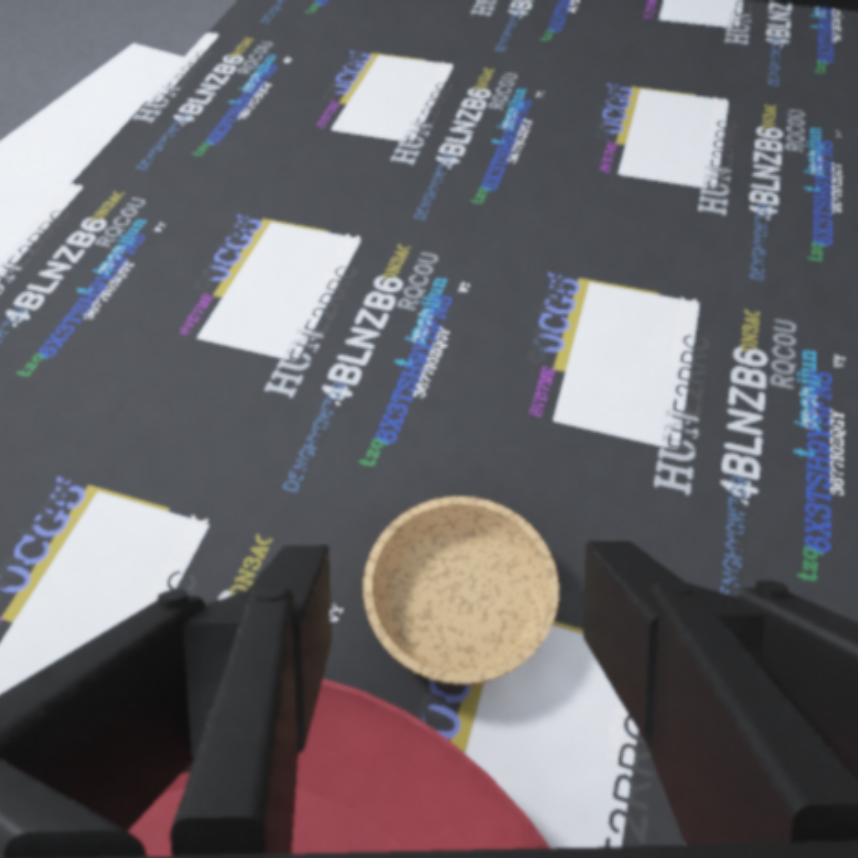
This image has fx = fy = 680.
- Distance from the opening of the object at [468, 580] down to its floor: 1.1 centimetres
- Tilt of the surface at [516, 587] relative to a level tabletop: 0 degrees
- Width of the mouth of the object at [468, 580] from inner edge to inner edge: 5.4 centimetres
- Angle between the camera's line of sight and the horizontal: 56 degrees
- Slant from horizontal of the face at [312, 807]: 0 degrees
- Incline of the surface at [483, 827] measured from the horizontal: 33 degrees
